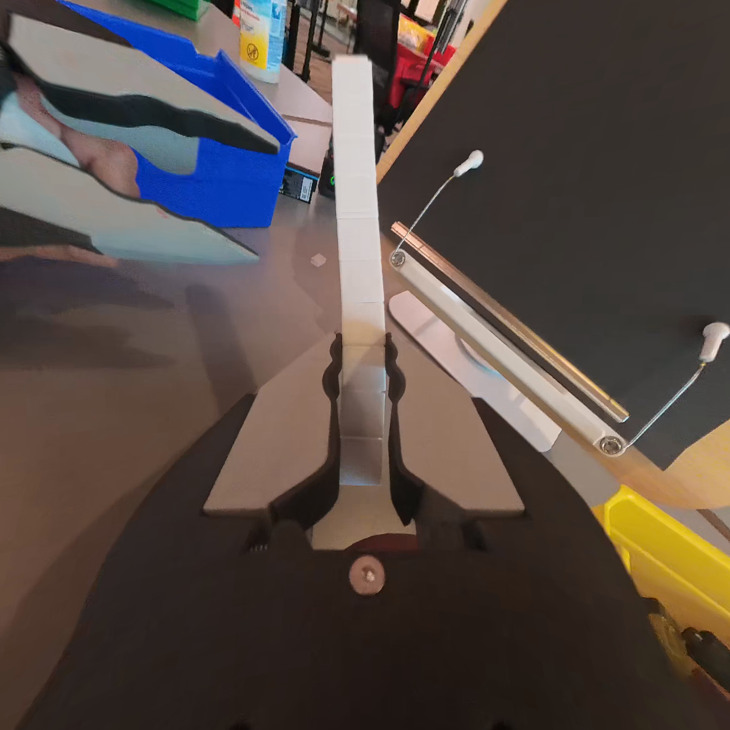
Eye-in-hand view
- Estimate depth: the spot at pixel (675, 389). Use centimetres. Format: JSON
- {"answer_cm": 19.1}
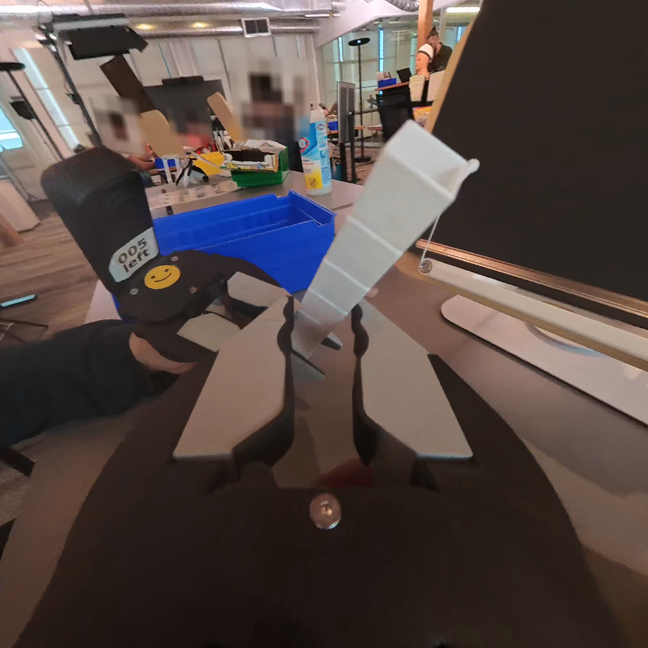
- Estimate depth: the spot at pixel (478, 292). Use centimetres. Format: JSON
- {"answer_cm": 20.7}
